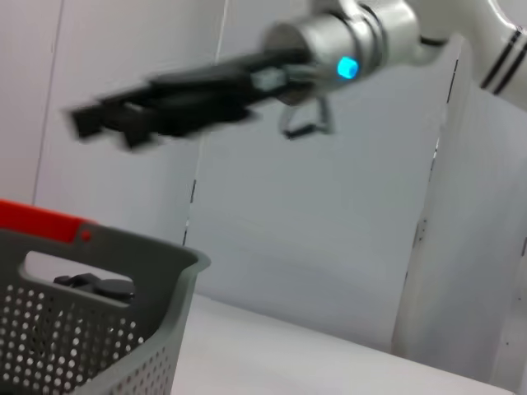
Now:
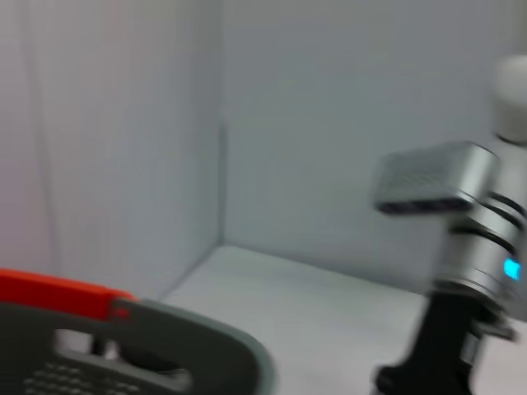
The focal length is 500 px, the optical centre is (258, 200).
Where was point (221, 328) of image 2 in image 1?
[169, 243]
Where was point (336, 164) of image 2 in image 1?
[286, 216]
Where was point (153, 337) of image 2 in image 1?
[109, 256]
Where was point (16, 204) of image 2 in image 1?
[8, 162]
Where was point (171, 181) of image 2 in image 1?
[139, 207]
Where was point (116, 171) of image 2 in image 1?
[93, 175]
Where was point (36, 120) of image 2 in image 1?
[39, 102]
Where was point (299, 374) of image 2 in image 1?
[235, 377]
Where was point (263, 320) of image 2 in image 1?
[207, 340]
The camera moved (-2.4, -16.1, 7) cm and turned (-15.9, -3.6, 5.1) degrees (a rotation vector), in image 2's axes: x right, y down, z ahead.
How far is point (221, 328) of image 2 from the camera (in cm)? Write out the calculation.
In image 1: (169, 243)
Lens distortion: small
Without the rotation = (169, 243) rotated by (15.9, 3.6, -5.1) degrees = (198, 110)
Parallax in y = 110 - 328 = -218 px
Pixels from centre = 110 - 200 = -90 px
Depth = (focal length * move down - pixels from centre * move ahead) / parallax = (500 * (-16.1) - (-90) * 7) / (-218) = (-8050 - (-630)) / (-218) = -7420 / (-218) = 34.0 cm
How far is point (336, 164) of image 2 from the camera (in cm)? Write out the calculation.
In image 1: (286, 216)
Lens distortion: small
Without the rotation = (286, 216) rotated by (15.9, 3.6, -5.1) degrees = (314, 70)
Parallax in y = 70 - 164 = -94 px
Pixels from centre = 70 - 200 = -130 px
Depth = (focal length * move down - pixels from centre * move ahead) / parallax = (500 * (-16.1) - (-130) * 7) / (-94) = (-8050 - (-910)) / (-94) = -7140 / (-94) = 76.0 cm
